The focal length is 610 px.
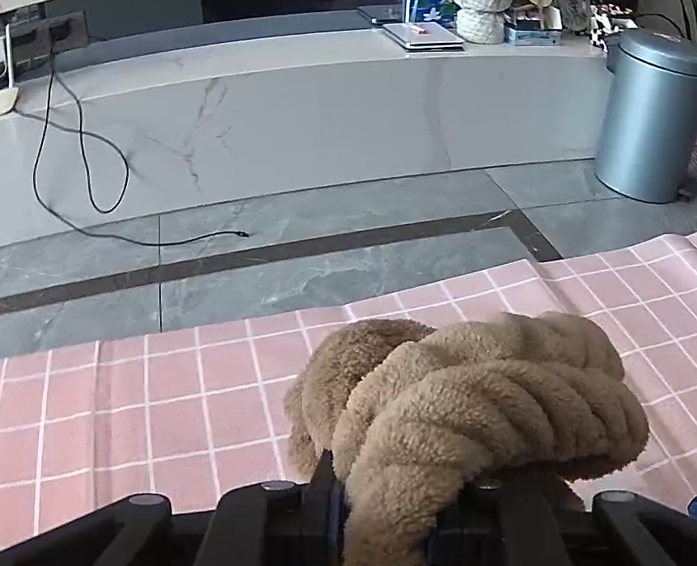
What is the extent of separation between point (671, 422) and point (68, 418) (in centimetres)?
40.5

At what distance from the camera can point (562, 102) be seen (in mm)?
1404

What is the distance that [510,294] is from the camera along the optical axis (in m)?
0.461

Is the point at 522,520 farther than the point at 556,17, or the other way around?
the point at 556,17

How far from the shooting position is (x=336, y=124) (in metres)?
1.309

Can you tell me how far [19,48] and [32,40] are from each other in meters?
0.035

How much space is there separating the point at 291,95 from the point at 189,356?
0.944m

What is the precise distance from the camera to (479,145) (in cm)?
143.0

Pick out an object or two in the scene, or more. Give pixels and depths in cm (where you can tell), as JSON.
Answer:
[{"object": "white TV bench", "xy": [264, 116], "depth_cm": 125.3}, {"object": "pink checked tablecloth", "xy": [61, 423], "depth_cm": 36.4}, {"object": "brown plush knot cushion", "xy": [466, 407]}, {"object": "grey bin", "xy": [652, 116], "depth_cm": 125.1}]

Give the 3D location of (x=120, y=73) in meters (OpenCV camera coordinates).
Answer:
(-0.510, -0.466, 1.218)

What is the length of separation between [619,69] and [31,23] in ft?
4.554

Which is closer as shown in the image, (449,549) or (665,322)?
(449,549)

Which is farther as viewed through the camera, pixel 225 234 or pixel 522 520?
pixel 225 234

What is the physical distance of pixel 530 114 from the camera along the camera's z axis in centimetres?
140.6

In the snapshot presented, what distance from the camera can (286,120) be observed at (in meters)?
1.275

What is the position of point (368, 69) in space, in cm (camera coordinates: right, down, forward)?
(3.9, -46.1, 125.1)

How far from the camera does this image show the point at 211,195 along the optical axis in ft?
4.366

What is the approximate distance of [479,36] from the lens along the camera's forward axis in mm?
1364
